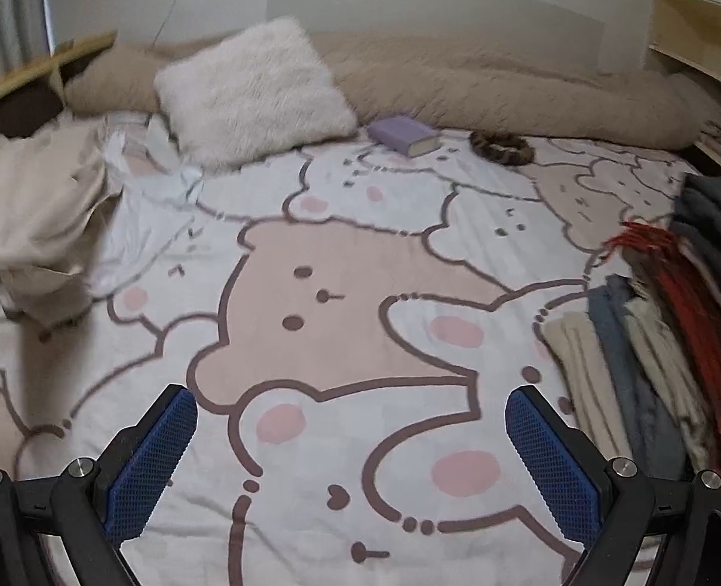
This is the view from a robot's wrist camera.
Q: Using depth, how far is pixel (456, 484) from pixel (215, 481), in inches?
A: 8.3
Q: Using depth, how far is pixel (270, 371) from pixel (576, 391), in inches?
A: 12.5
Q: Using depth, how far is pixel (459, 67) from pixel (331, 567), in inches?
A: 41.3
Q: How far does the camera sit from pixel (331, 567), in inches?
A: 9.0
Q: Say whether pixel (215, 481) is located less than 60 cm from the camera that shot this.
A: Yes
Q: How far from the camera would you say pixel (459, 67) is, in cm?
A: 82.4
